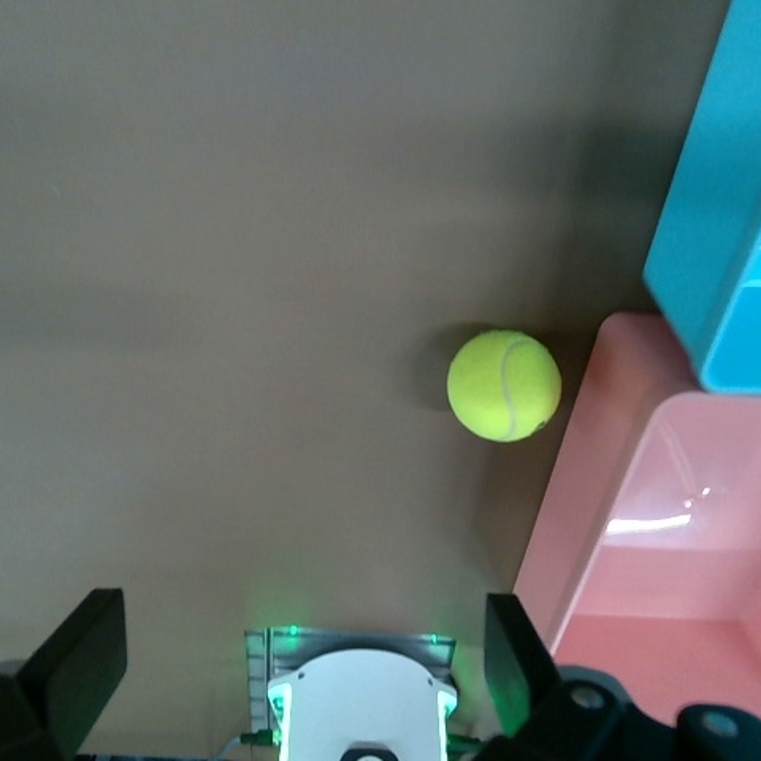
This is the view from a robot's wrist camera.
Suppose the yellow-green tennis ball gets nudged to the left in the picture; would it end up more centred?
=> yes
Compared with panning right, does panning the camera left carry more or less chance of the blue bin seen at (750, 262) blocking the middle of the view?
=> less
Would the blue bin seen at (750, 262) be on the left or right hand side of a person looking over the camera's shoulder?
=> right
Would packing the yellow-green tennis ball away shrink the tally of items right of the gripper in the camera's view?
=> yes
